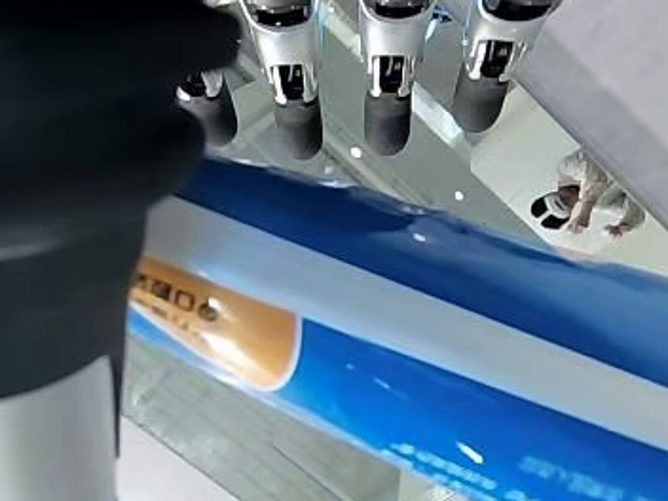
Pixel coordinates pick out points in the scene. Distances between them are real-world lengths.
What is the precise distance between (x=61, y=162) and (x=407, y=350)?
59mm

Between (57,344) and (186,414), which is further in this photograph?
(186,414)

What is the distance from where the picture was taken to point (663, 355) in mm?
98

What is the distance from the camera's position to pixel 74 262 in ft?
0.22

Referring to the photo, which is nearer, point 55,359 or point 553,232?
point 55,359

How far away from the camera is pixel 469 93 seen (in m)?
0.20

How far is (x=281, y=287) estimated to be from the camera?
10.1cm

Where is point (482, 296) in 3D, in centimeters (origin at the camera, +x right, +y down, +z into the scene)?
(2.4, 0.8, 9.7)

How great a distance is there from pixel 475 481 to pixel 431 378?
1.8 cm

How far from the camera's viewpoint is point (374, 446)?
4.20 inches

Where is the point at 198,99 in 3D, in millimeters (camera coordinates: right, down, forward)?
(-32, -35, 140)

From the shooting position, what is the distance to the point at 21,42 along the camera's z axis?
0.05 m

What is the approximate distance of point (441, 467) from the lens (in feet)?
0.33

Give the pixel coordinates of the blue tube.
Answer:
[517, 420]

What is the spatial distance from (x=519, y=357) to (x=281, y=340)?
0.130 feet

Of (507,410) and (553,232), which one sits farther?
(553,232)

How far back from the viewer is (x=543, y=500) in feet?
0.30

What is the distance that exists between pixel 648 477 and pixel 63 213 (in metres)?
0.09
